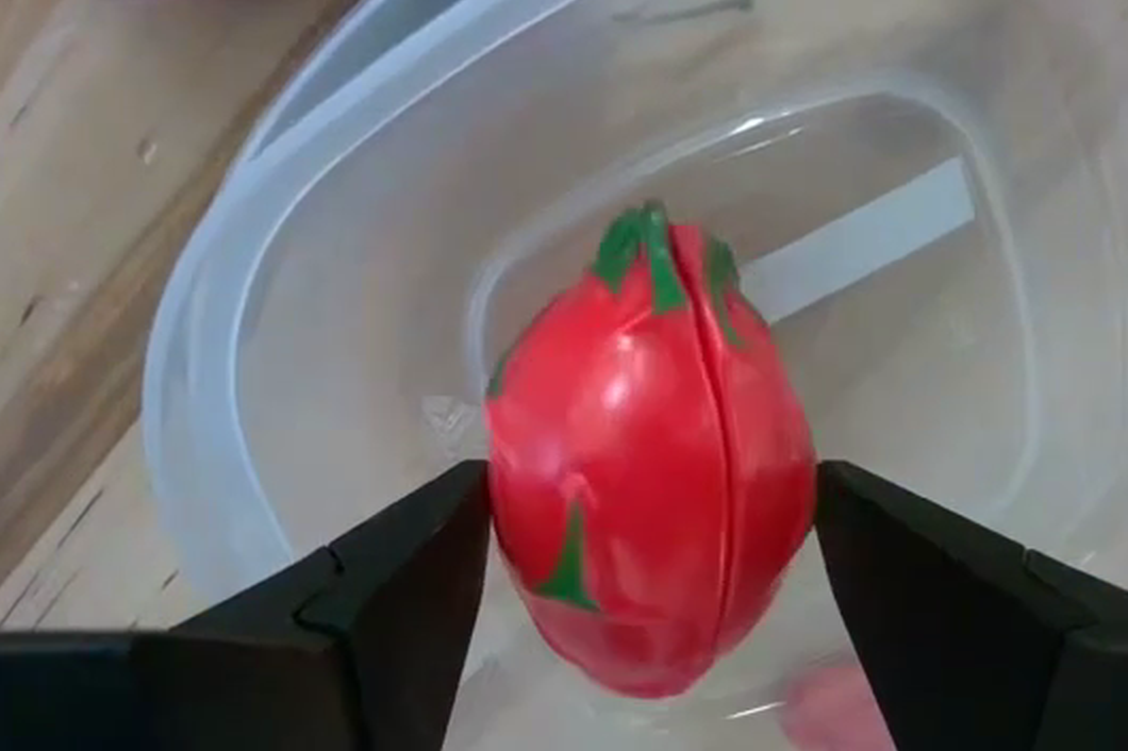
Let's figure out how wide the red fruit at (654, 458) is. 4.5 centimeters
